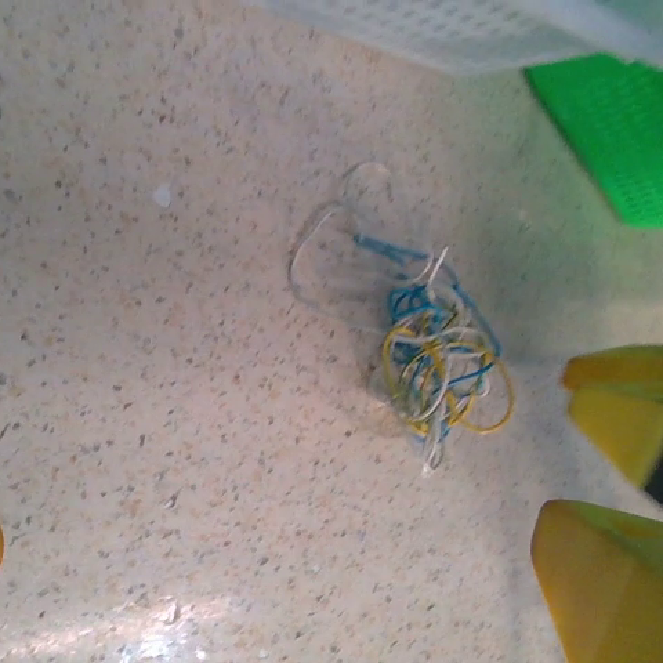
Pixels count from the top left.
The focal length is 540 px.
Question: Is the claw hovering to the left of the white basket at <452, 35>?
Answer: Yes

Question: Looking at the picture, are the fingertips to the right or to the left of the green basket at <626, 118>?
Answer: left

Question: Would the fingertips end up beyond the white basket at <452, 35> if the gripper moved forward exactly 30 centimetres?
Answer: Yes

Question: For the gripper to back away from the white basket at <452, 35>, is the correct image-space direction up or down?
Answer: down

